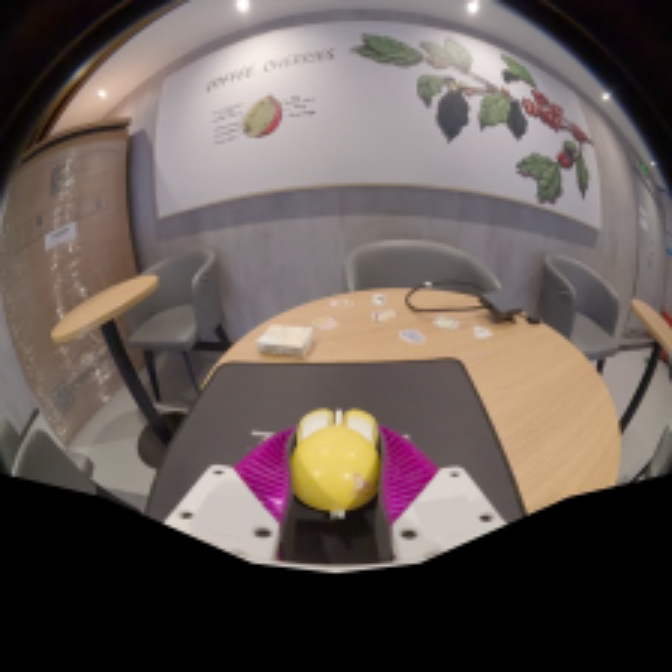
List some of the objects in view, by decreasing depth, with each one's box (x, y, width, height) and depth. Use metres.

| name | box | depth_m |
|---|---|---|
| gray chair | [126, 249, 105, 153] | 1.380 |
| gray chair | [345, 240, 156, 54] | 1.051 |
| small paper sticker | [432, 315, 27, 15] | 0.383 |
| black power adapter | [480, 288, 42, 33] | 0.363 |
| small paper sticker | [399, 330, 27, 15] | 0.349 |

